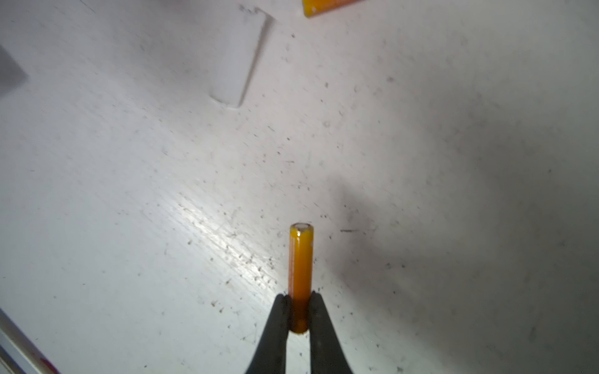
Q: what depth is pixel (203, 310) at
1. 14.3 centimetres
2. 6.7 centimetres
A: 1
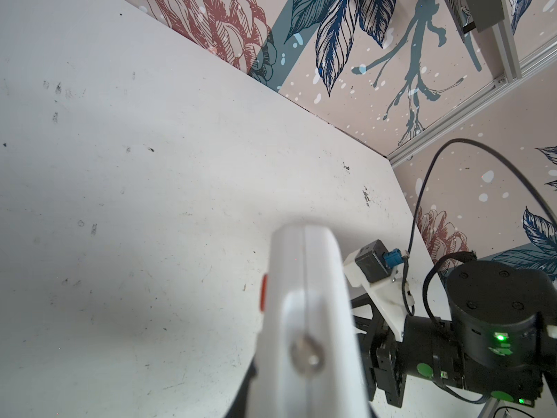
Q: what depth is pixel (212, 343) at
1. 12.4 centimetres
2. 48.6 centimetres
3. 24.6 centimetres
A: 3
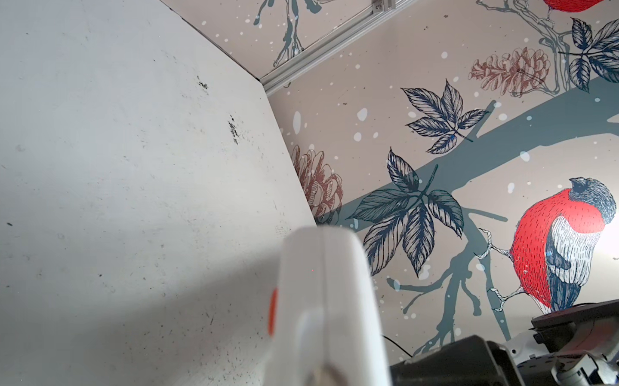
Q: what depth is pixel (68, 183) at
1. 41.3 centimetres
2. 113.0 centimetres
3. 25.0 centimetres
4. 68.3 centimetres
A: 3
